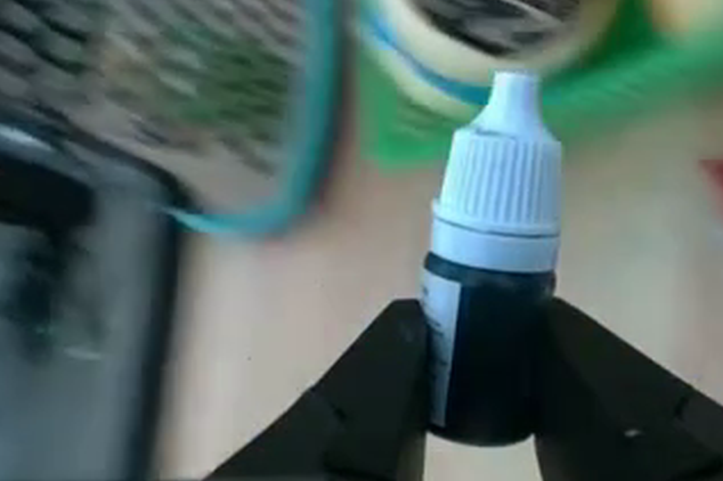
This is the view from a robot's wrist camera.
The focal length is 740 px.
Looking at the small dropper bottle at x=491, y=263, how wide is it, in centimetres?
Roughly 1.7 centimetres
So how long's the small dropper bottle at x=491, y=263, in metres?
Roughly 0.048 metres
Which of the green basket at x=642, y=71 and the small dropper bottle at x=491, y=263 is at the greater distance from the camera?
The green basket
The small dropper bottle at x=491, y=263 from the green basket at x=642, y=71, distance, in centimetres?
Roughly 13.8 centimetres
